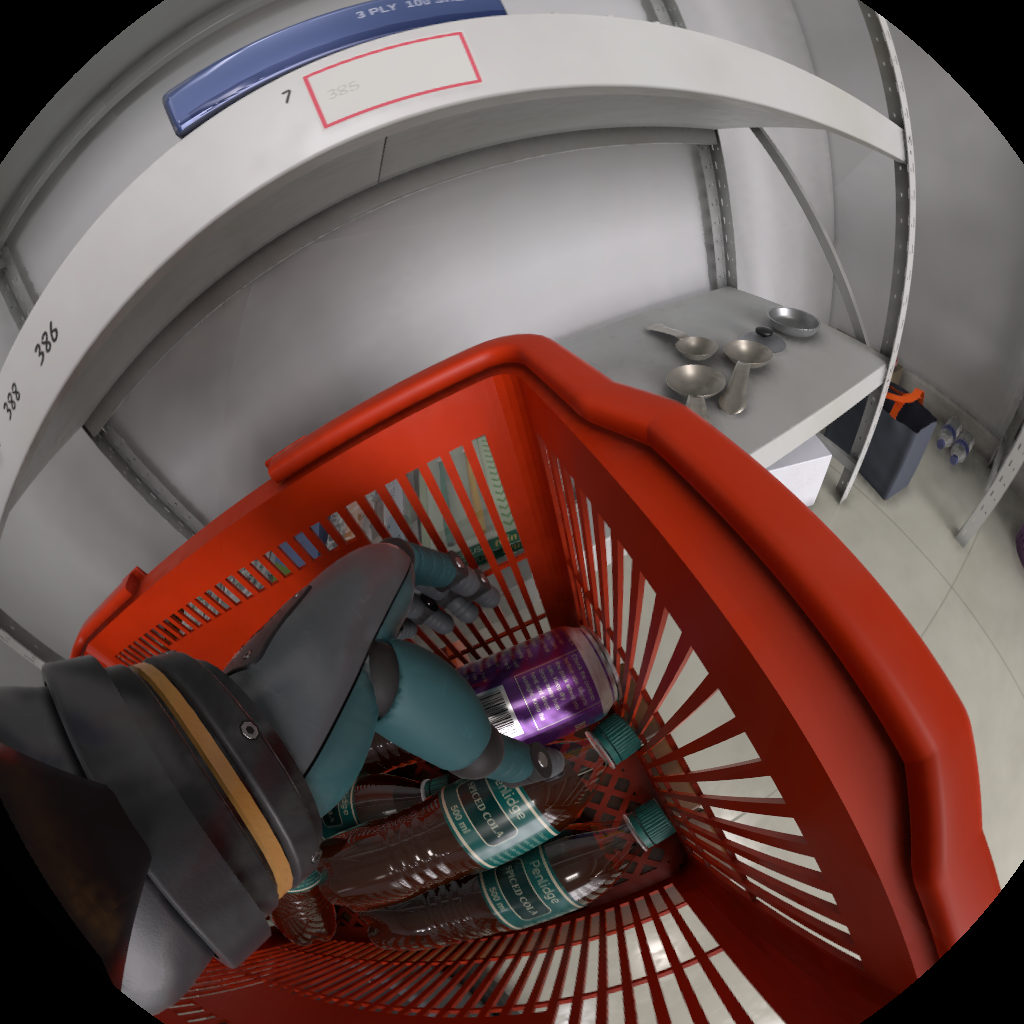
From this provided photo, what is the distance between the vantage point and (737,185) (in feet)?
1.926

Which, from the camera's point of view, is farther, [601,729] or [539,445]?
[601,729]

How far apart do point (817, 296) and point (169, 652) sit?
1.723 meters

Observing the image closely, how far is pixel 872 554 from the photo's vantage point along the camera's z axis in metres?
0.580

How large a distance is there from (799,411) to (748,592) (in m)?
0.525

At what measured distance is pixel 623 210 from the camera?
60.2 centimetres

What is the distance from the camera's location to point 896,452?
549mm

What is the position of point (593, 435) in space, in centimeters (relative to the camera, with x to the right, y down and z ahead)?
(2.5, -2.4, 11.3)

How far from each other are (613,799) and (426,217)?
84.2 cm

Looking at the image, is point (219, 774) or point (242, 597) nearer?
point (219, 774)

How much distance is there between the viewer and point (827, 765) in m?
0.038

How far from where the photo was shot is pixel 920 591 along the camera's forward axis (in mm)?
468

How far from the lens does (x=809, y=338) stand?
513 mm

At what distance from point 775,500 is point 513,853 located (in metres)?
0.226

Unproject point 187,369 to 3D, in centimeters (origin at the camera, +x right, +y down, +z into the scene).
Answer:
(-64.3, -28.3, 50.3)

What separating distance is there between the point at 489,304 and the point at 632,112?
46.7 centimetres

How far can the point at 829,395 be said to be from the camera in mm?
410

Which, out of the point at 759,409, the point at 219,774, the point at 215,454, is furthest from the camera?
the point at 215,454

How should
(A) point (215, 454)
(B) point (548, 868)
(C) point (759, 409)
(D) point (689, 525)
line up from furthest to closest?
1. (A) point (215, 454)
2. (C) point (759, 409)
3. (B) point (548, 868)
4. (D) point (689, 525)

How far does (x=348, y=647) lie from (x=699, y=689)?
9.5 centimetres

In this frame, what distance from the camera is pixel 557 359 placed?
13.0 centimetres

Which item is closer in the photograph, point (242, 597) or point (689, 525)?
point (689, 525)

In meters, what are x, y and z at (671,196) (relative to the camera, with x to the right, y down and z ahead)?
(0.373, -0.737, 0.594)
